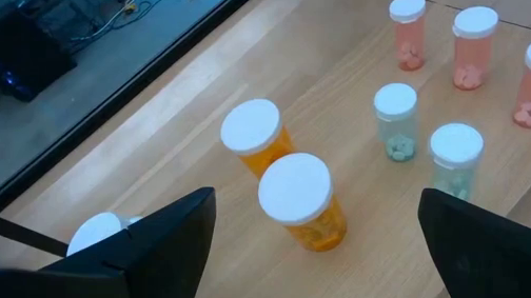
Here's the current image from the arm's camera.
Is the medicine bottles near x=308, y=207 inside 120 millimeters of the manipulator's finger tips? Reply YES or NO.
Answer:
YES
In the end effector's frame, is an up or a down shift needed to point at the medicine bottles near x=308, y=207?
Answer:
down
